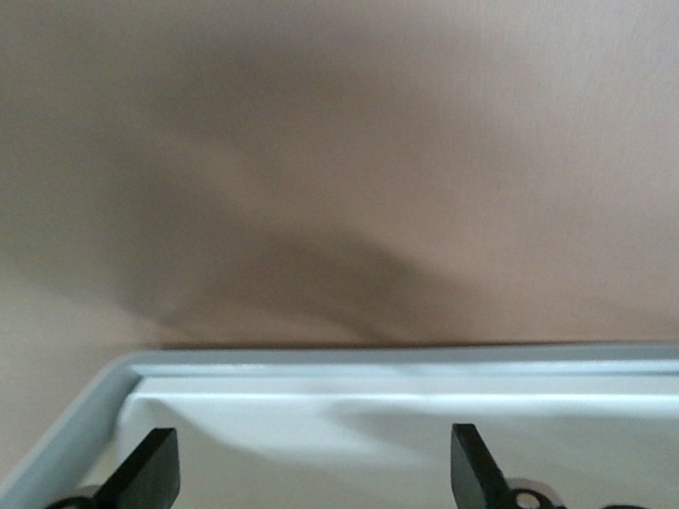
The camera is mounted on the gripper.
Q: farther from camera: the point at (171, 68) than the point at (71, 421)?
1) Yes 2) No
A: 2
Q: farther from camera: the point at (169, 149) than the point at (222, 502)?
1) No 2) Yes
A: 1
Q: farther from camera: the point at (550, 116) than the point at (65, 348)?
1) No 2) Yes
A: 1
Q: what's the real distance the point at (222, 502) to the point at (443, 135)
1) 0.208 m 2) 0.387 m
A: 1
Q: What is the distance between the camera and the point at (443, 135)?
1) 0.050 m 2) 0.090 m 3) 0.161 m 4) 0.289 m
A: 3
Q: Distance of the point at (71, 421) relative to the point at (550, 116)?
1) 0.218 m 2) 0.121 m
A: 1
Q: What's the spatial distance between the point at (65, 348) and the point at (171, 68)?
1) 0.266 m 2) 0.164 m
A: 2
